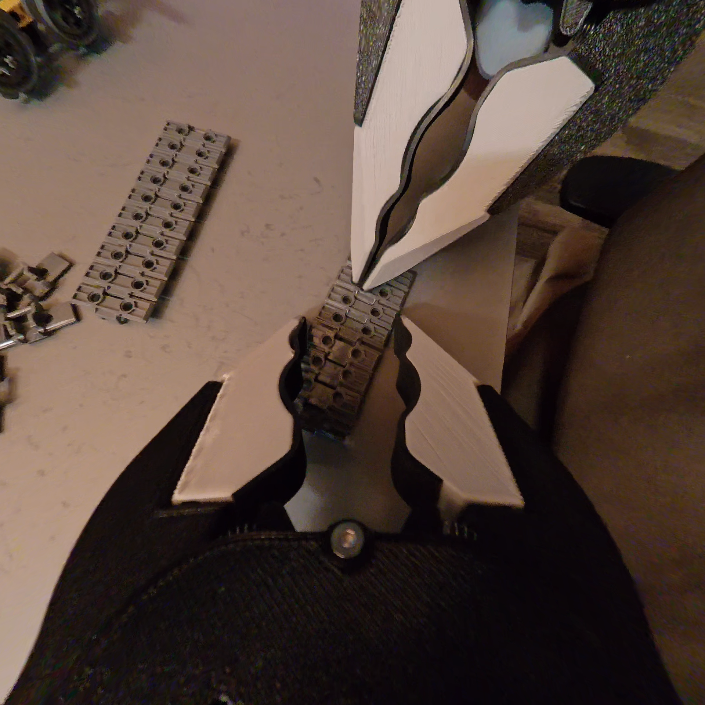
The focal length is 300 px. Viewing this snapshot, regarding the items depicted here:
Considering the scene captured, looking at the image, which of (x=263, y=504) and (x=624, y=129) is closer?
(x=263, y=504)

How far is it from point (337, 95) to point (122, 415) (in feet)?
0.755

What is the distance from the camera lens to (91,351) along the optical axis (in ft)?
0.476

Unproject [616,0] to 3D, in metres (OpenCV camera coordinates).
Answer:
(0.068, -0.091, 0.077)

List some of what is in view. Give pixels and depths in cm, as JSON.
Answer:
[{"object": "longer assembled track strip", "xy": [152, 225], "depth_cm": 15.6}, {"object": "pale table", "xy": [267, 152], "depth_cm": 18.1}]

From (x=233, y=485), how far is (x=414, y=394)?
0.191 feet

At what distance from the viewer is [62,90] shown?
181 millimetres

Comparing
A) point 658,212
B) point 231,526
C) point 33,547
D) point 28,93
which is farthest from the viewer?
point 28,93

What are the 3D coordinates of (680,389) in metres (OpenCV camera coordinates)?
(0.130, 0.015, 0.117)

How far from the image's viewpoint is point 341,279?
161 millimetres

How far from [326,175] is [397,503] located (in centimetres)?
18.7

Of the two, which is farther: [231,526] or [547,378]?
[547,378]

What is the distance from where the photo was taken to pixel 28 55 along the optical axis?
0.164 m

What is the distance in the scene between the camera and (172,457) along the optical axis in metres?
0.070

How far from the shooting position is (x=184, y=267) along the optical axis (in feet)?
0.523

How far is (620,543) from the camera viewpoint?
0.113 m

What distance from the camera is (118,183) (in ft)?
0.552

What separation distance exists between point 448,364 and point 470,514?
51 millimetres
